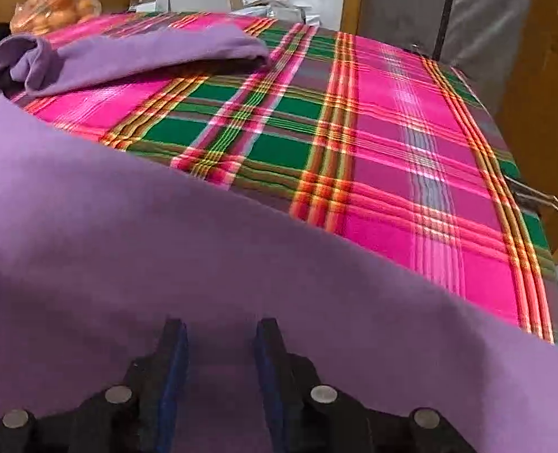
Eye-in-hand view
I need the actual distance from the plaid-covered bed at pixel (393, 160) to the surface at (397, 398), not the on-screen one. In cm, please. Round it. 16
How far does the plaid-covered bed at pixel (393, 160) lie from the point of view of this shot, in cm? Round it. 22
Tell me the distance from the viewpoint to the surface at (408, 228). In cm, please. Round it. 18
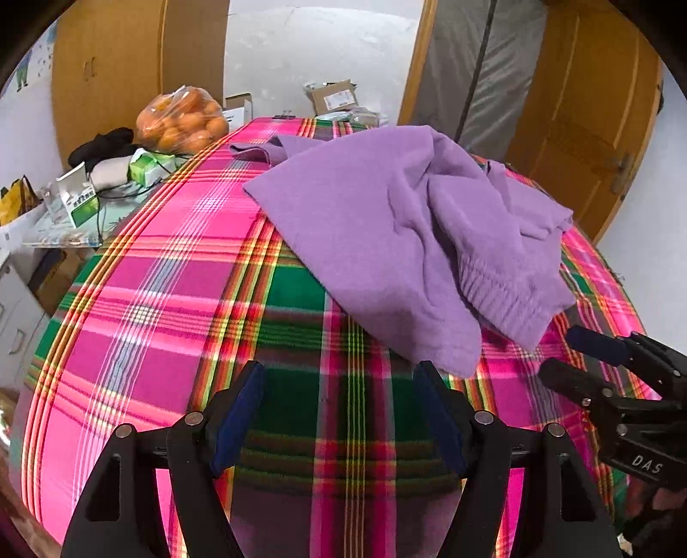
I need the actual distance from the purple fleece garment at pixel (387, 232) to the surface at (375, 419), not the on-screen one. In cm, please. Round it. 11
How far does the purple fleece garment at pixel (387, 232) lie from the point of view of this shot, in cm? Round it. 17
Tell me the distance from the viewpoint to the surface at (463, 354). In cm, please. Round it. 14
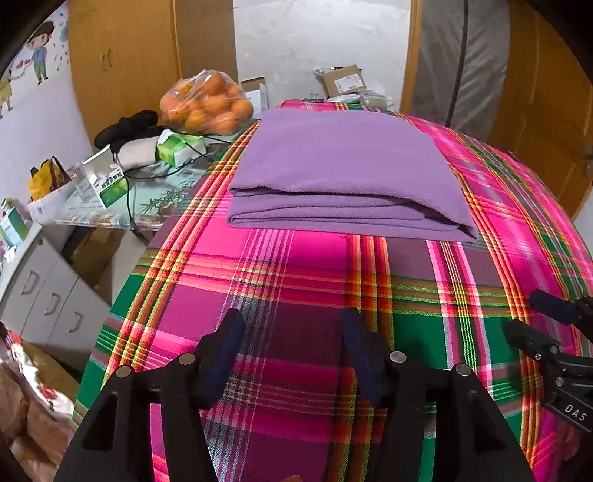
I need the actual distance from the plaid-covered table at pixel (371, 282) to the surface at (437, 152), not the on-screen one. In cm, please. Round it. 17
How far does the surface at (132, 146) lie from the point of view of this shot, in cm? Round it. 49
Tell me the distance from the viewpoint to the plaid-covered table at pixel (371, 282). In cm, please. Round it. 14
